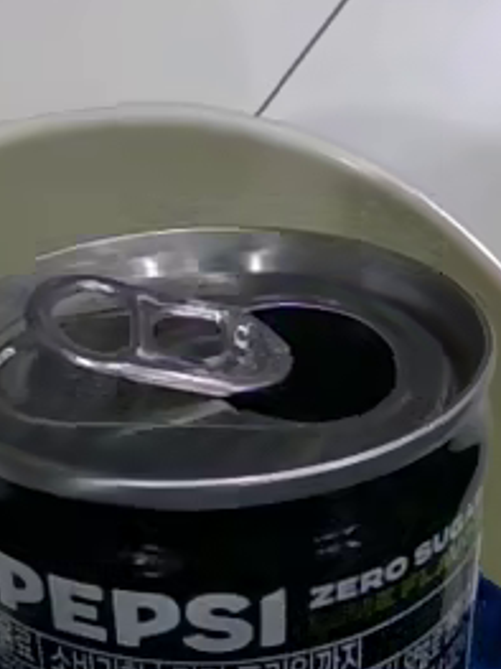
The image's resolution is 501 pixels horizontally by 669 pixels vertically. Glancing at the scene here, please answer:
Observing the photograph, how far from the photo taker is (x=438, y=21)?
528 mm

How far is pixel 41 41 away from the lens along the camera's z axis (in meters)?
0.511

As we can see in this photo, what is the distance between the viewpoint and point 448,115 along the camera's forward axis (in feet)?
1.669

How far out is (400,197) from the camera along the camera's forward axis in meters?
0.236

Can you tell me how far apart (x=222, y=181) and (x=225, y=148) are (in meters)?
0.011

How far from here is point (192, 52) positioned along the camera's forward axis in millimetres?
515

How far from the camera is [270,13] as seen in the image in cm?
52.6

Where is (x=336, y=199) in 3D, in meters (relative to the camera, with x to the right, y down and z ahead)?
(0.021, -0.033, 0.244)

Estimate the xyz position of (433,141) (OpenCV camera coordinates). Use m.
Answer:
(0.093, -0.098, 0.503)

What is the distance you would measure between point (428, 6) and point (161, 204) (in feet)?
1.081

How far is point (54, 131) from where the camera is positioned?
23.6 centimetres

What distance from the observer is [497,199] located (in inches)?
19.45
